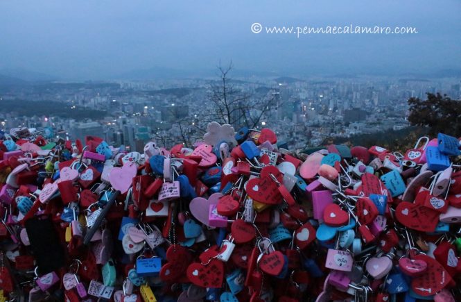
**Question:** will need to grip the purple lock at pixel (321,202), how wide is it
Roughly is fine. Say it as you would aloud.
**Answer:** Four centimetres

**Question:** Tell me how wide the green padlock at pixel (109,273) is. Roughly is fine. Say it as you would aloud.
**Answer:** Three centimetres

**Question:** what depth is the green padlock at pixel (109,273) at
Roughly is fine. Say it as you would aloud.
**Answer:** One hundred three centimetres

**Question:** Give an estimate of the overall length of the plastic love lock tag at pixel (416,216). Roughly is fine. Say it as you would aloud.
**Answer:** Eight centimetres

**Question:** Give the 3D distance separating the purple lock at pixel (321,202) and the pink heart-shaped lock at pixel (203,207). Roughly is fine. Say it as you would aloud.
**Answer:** Twenty-three centimetres

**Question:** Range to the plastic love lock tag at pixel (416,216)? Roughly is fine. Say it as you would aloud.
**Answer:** Eighty-four centimetres

